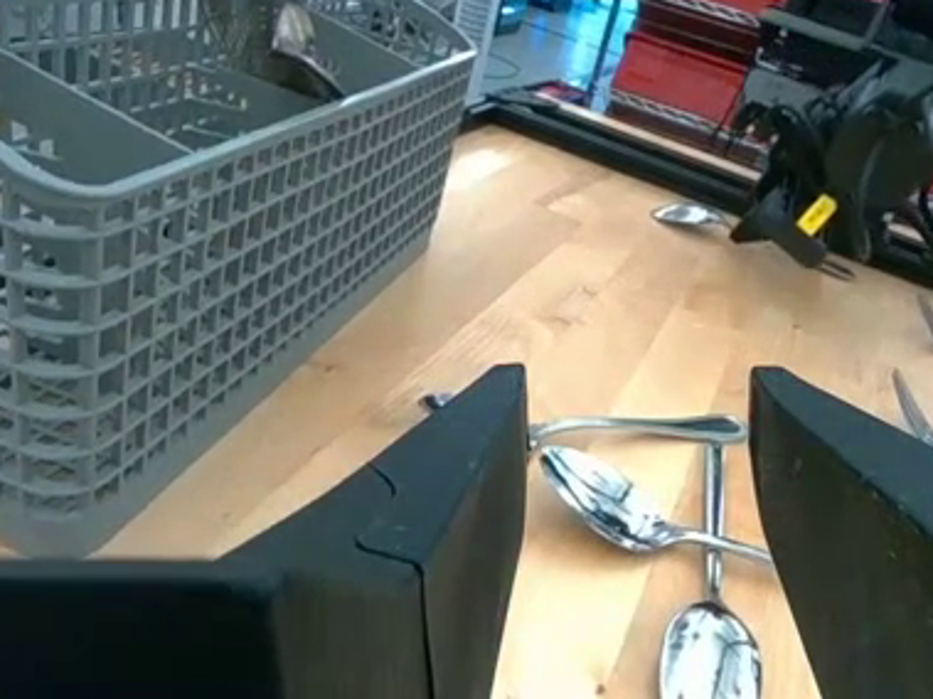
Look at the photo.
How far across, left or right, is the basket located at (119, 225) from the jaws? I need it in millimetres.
left by 139
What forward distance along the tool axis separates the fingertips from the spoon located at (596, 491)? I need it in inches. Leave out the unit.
7
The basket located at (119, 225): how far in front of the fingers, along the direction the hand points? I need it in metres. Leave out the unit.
0.12
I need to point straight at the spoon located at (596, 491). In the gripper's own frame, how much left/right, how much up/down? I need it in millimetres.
left by 1 and down by 150
